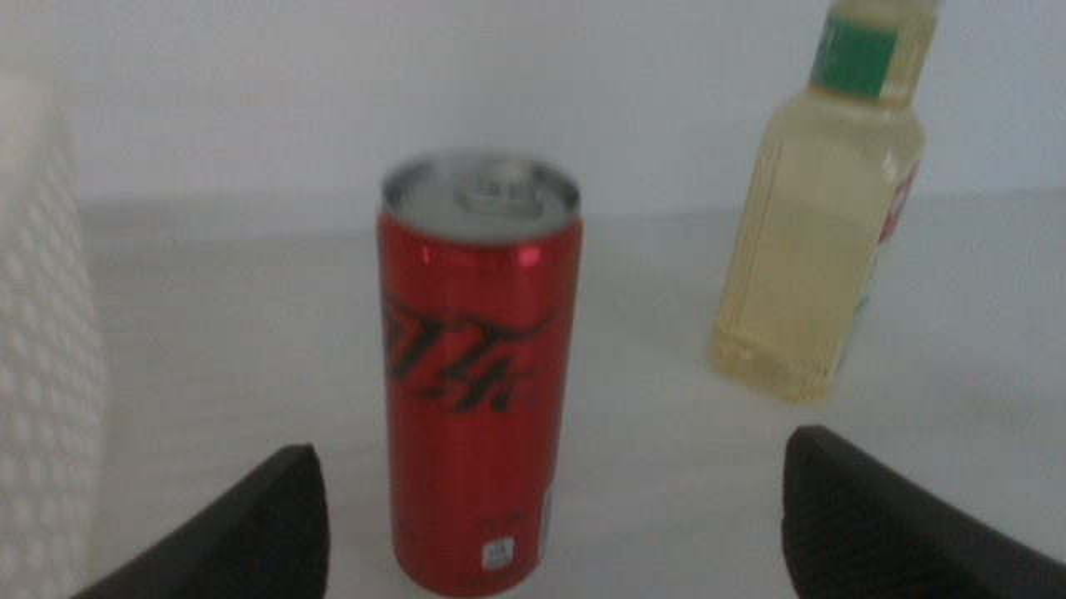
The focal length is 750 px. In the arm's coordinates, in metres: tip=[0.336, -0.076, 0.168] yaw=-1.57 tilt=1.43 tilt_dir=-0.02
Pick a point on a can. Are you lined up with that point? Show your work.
Can: at (480, 375)
Going straight down, the gripper lands: below the picture
Offset right in the picture ≈ -0.015 m
Offset up in the picture ≈ 0.079 m
Picture right, in the arm's axes = (cos(yaw), sin(yaw)) = (cos(-1.57), sin(-1.57)) = (0.001, -1.000)
Picture up, in the arm's axes = (-sin(yaw), cos(yaw)) = (1.000, 0.001)
Move = offset right * picture right + offset up * picture up = -0.015 * (0.001, -1.000) + 0.079 * (1.000, 0.001) = (0.079, 0.015) m
New position = tip + move = (0.336, -0.076) + (0.079, 0.015) = (0.415, -0.061) m
Length of the move = sqrt(0.079^2 + 0.015^2) = 0.080 m
Lined up (within 0.02 m)? 0.080 >= 0.02, so no
